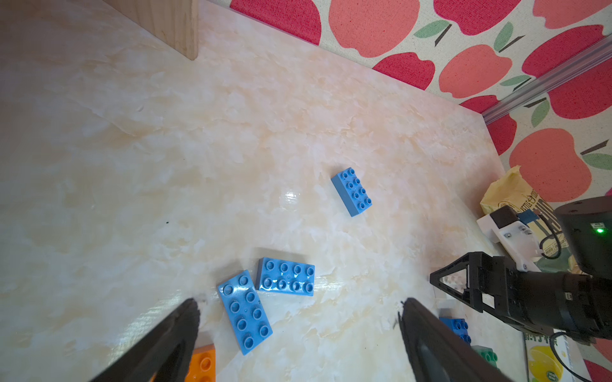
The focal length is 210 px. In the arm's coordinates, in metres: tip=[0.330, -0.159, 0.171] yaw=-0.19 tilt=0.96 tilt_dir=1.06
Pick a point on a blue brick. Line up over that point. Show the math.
Blue brick: pixel (239, 296)
Spot straight below the gripper: (243, 298)
Gap right in the picture ≈ -0.004 m
Gap up in the picture ≈ 0.002 m
Picture right, in the arm's axes = (cos(yaw), sin(yaw)) = (cos(-0.19), sin(-0.19)) = (0.982, -0.189)
Picture up, in the arm's axes = (-sin(yaw), cos(yaw)) = (0.189, 0.982)
Move = gap right * picture right + gap up * picture up = -0.004 * (0.982, -0.189) + 0.002 * (0.189, 0.982) = (-0.004, 0.003) m
Goal = tip + move = (0.330, -0.159) + (-0.004, 0.003) = (0.326, -0.156) m
Length of the move = sqrt((-0.004)^2 + 0.003^2) = 0.005 m
Lined up before moving (within 0.02 m)? 0.005 < 0.02, so yes
